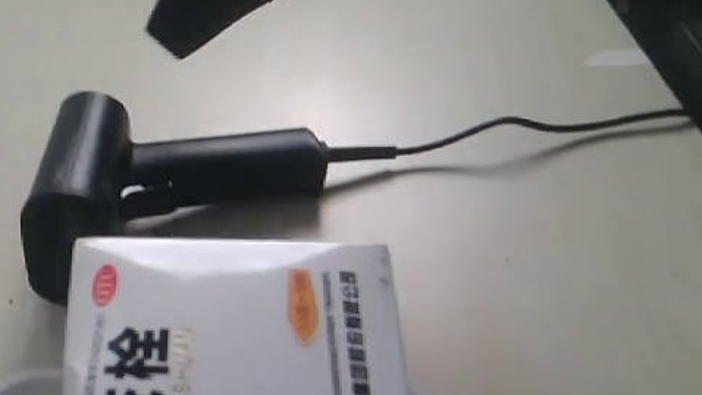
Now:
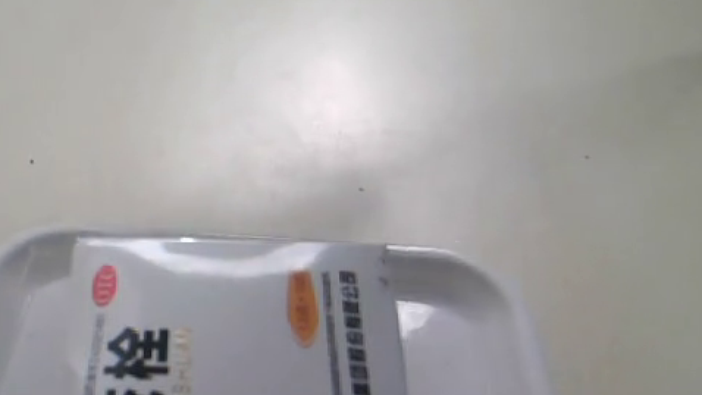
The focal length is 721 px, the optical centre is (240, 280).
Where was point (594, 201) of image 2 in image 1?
[509, 306]
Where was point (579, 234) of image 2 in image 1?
[495, 341]
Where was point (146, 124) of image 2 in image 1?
hidden
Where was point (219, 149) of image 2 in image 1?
hidden
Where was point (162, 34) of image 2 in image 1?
hidden
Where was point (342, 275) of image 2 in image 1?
moved
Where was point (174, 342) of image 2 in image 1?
moved
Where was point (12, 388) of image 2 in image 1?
out of view
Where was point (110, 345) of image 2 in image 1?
moved
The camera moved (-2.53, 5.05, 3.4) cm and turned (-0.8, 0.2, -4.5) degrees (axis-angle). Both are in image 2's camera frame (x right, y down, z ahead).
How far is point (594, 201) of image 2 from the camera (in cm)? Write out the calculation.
In image 1: (509, 306)
Lens distortion: small
With the camera's turn undone = (509, 306) rotated by (0.8, -0.2, 4.5) degrees = (504, 317)
Disparity in y = 317 - 201 = 116 px
Pixels from centre = 317 - 280 = 37 px
Depth = (focal length * move down - pixels from centre * move ahead) / disparity = (721 * 5.05 - 37 * 3.4) / 116 = (3641.05 - 125.8) / 116 = 3515.25 / 116 = 30.3 cm
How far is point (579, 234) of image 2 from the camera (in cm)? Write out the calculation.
In image 1: (495, 341)
Lens distortion: small
With the camera's turn undone = (495, 341) rotated by (0.8, -0.2, 4.5) degrees = (487, 350)
Disparity in y = 350 - 234 = 116 px
Pixels from centre = 350 - 280 = 70 px
Depth = (focal length * move down - pixels from centre * move ahead) / disparity = (721 * 5.05 - 70 * 3.4) / 116 = (3641.05 - 238) / 116 = 3403.05 / 116 = 29.3 cm
